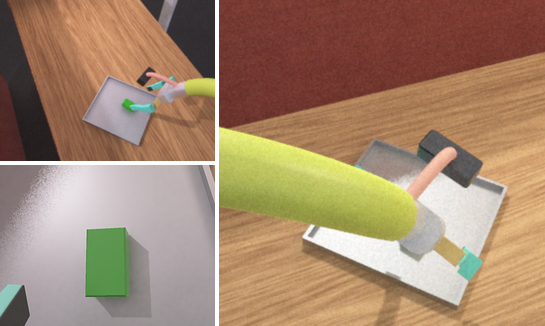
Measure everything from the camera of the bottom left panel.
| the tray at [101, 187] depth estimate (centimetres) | 18.1 |
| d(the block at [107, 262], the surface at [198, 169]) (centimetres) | 10.6 |
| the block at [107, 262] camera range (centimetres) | 14.6 |
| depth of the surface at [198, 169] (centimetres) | 16.6 |
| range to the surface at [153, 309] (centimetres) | 15.6 |
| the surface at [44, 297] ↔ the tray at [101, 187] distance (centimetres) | 10.2 |
